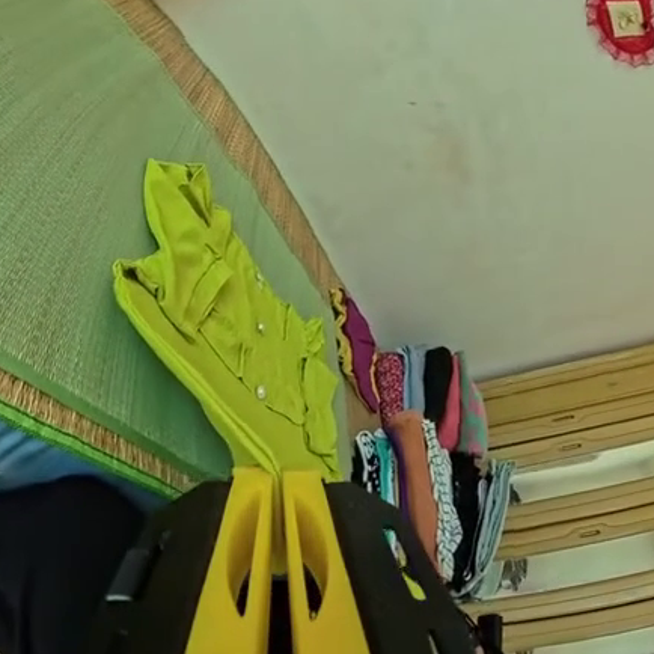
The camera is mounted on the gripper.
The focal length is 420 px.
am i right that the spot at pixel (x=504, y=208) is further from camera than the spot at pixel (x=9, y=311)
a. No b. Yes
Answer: b
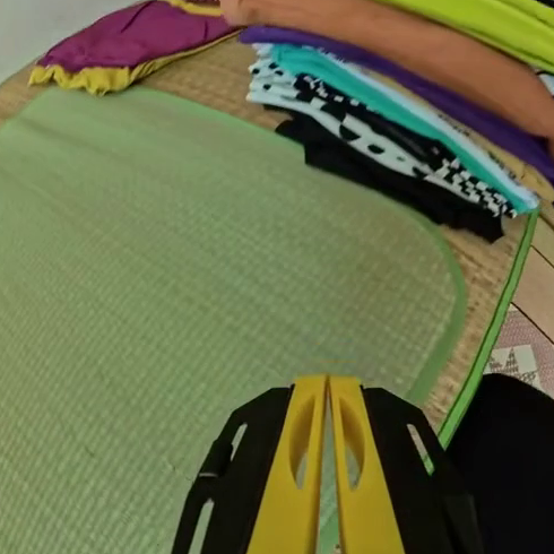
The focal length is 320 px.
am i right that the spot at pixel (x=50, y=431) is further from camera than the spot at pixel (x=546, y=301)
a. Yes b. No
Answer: b
